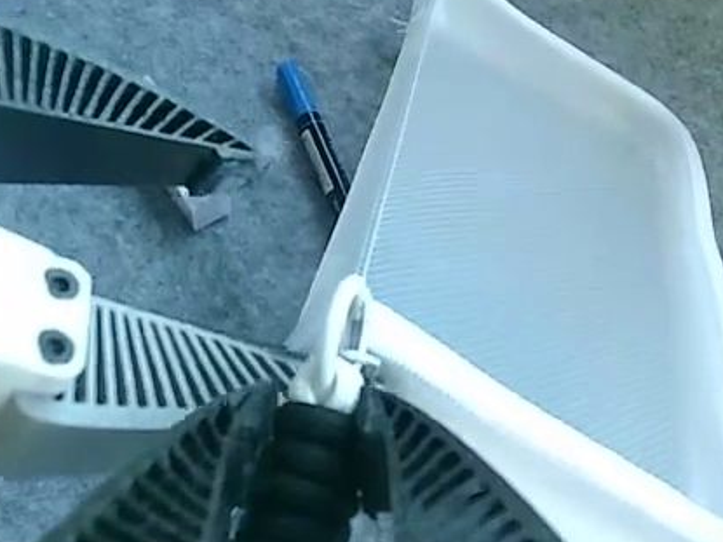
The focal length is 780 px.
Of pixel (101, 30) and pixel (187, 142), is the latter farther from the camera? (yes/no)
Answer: no
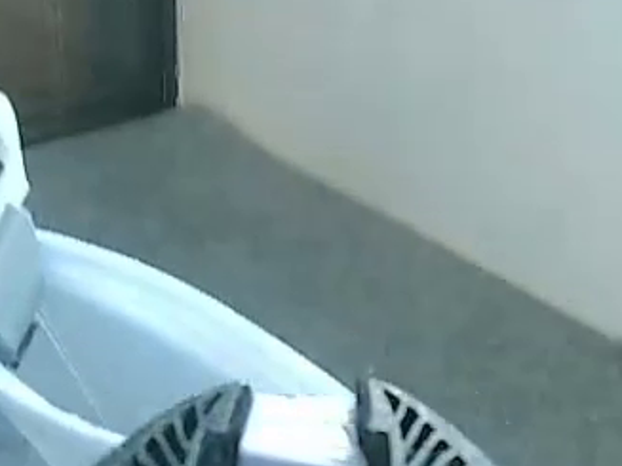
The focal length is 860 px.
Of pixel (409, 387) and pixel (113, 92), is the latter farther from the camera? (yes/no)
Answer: yes
